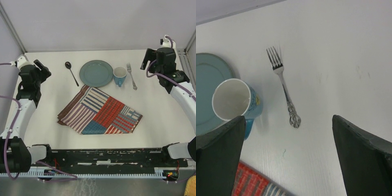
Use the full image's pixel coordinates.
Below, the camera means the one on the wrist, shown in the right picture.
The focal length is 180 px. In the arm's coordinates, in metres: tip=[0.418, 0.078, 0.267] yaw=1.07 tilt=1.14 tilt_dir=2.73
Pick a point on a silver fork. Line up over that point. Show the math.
Silver fork: pixel (284, 87)
Spot straight below the gripper: (312, 133)
Gap right in the picture ≈ -0.062 m
Gap up in the picture ≈ 0.107 m
Picture right, in the arm's axes = (cos(yaw), sin(yaw)) = (cos(1.07), sin(1.07)) = (0.480, 0.877)
Picture up, in the arm's axes = (-sin(yaw), cos(yaw)) = (-0.877, 0.480)
Move = gap right · picture right + gap up · picture up = -0.062 · (0.480, 0.877) + 0.107 · (-0.877, 0.480) = (-0.124, -0.003) m
New position = tip + move = (0.418, 0.078) + (-0.124, -0.003) = (0.294, 0.075) m
Length of the move = √((-0.124)² + (-0.003)²) = 0.124 m
Already lined up (within 0.02 m)? 0.124 ≥ 0.02, so no
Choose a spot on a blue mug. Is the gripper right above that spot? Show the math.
Blue mug: pixel (236, 100)
Spot straight below the gripper: (312, 133)
Gap right in the picture ≈ -0.171 m
Gap up in the picture ≈ 0.076 m
Picture right, in the arm's axes = (cos(yaw), sin(yaw)) = (cos(1.07), sin(1.07)) = (0.480, 0.877)
Picture up, in the arm's axes = (-sin(yaw), cos(yaw)) = (-0.877, 0.480)
Move = gap right · picture right + gap up · picture up = -0.171 · (0.480, 0.877) + 0.076 · (-0.877, 0.480) = (-0.149, -0.113) m
New position = tip + move = (0.418, 0.078) + (-0.149, -0.113) = (0.269, -0.035) m
Length of the move = √((-0.149)² + (-0.113)²) = 0.187 m
Lined up (within 0.02 m)? 0.187 ≥ 0.02, so no
